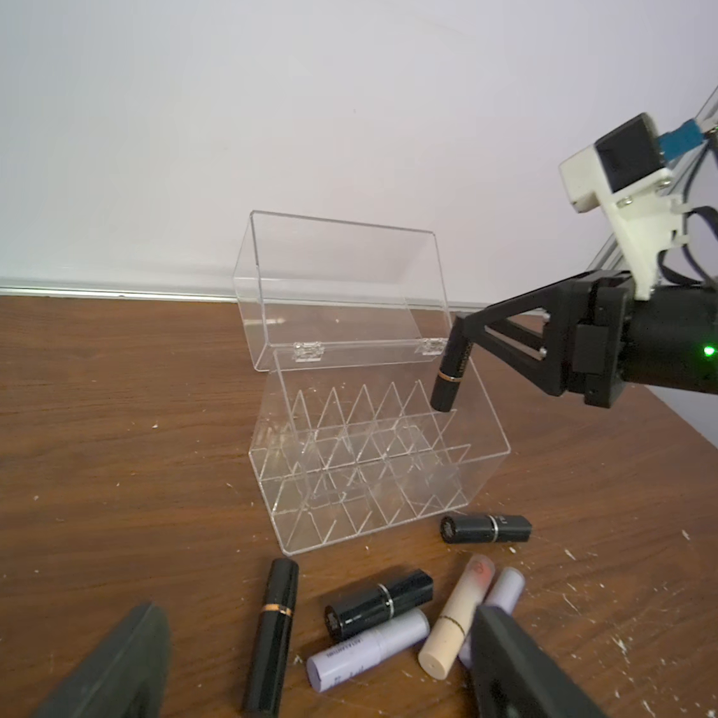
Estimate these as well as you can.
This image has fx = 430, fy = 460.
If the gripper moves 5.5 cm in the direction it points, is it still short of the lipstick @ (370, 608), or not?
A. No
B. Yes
B

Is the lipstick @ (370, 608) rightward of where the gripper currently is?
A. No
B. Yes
B

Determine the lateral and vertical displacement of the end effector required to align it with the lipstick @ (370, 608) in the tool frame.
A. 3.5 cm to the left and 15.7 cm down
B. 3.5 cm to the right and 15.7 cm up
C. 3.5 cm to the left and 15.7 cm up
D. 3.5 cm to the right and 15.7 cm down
D

